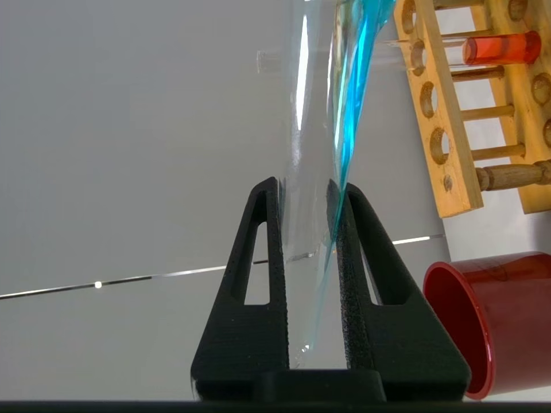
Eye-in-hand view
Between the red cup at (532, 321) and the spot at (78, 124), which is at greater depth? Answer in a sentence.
As for the red cup at (532, 321) and the spot at (78, 124), the farther away is the spot at (78, 124).

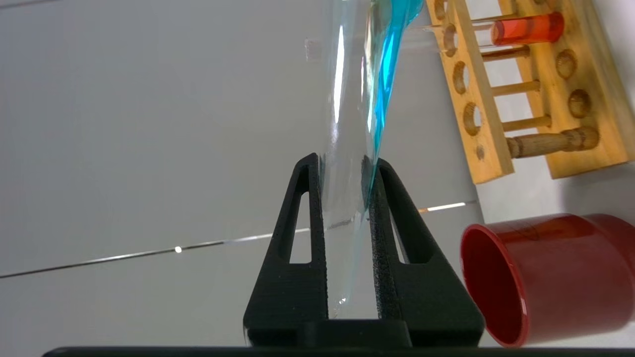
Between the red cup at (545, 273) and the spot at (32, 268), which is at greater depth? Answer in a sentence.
As for the red cup at (545, 273) and the spot at (32, 268), the farther away is the spot at (32, 268).

